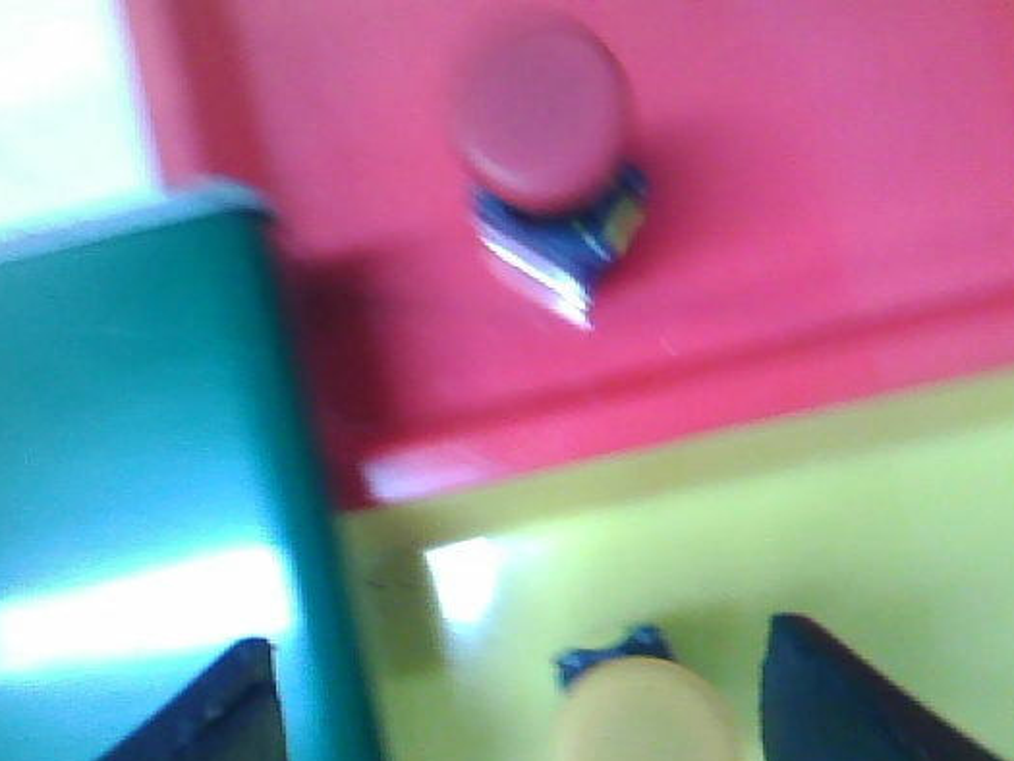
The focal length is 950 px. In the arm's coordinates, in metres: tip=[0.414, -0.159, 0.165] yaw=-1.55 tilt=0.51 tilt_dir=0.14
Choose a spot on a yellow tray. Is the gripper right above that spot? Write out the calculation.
Yellow tray: pixel (949, 526)
Spot straight below the gripper: (568, 635)
Offset right in the image ~ 0.105 m
Offset up in the image ~ 0.028 m
Image right, in the arm's axes = (cos(yaw), sin(yaw)) = (cos(-1.55), sin(-1.55)) = (0.021, -1.000)
Image up, in the arm's axes = (-sin(yaw), cos(yaw)) = (1.000, 0.021)
Move = offset right * image right + offset up * image up = 0.105 * (0.021, -1.000) + 0.028 * (1.000, 0.021) = (0.030, -0.104) m
Goal = tip + move = (0.414, -0.159) + (0.030, -0.104) = (0.444, -0.263) m
Distance to move = sqrt(0.030**2 + (-0.104)**2) = 0.108 m
Lined up (within 0.02 m)? 0.108 >= 0.02, so no
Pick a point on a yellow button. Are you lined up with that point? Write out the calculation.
Yellow button: pixel (647, 748)
Spot straight below the gripper: (568, 635)
Offset right in the image ~ 0.017 m
Offset up in the image ~ -0.018 m
Image right, in the arm's axes = (cos(yaw), sin(yaw)) = (cos(-1.55), sin(-1.55)) = (0.021, -1.000)
Image up, in the arm's axes = (-sin(yaw), cos(yaw)) = (1.000, 0.021)
Move = offset right * image right + offset up * image up = 0.017 * (0.021, -1.000) + (-0.018) * (1.000, 0.021) = (-0.018, -0.017) m
Goal = tip + move = (0.414, -0.159) + (-0.018, -0.017) = (0.396, -0.176) m
Distance to move = sqrt((-0.018)**2 + (-0.017)**2) = 0.025 m
Lined up (within 0.02 m)? 0.025 >= 0.02, so no
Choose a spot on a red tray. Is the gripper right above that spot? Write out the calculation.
Red tray: pixel (893, 203)
Spot straight below the gripper: (568, 635)
Offset right in the image ~ 0.093 m
Offset up in the image ~ 0.118 m
Image right, in the arm's axes = (cos(yaw), sin(yaw)) = (cos(-1.55), sin(-1.55)) = (0.021, -1.000)
Image up, in the arm's axes = (-sin(yaw), cos(yaw)) = (1.000, 0.021)
Move = offset right * image right + offset up * image up = 0.093 * (0.021, -1.000) + 0.118 * (1.000, 0.021) = (0.120, -0.091) m
Goal = tip + move = (0.414, -0.159) + (0.120, -0.091) = (0.534, -0.250) m
Distance to move = sqrt(0.120**2 + (-0.091)**2) = 0.151 m
Lined up (within 0.02 m)? 0.151 >= 0.02, so no
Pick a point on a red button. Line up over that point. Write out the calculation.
Red button: pixel (541, 124)
Spot straight below the gripper: (568, 635)
Offset right in the image ~ -0.001 m
Offset up in the image ~ 0.107 m
Image right, in the arm's axes = (cos(yaw), sin(yaw)) = (cos(-1.55), sin(-1.55)) = (0.021, -1.000)
Image up, in the arm's axes = (-sin(yaw), cos(yaw)) = (1.000, 0.021)
Move = offset right * image right + offset up * image up = -0.001 * (0.021, -1.000) + 0.107 * (1.000, 0.021) = (0.107, 0.003) m
Goal = tip + move = (0.414, -0.159) + (0.107, 0.003) = (0.521, -0.156) m
Distance to move = sqrt(0.107**2 + 0.003**2) = 0.107 m
Lined up already (within 0.02 m)? 0.107 >= 0.02, so no
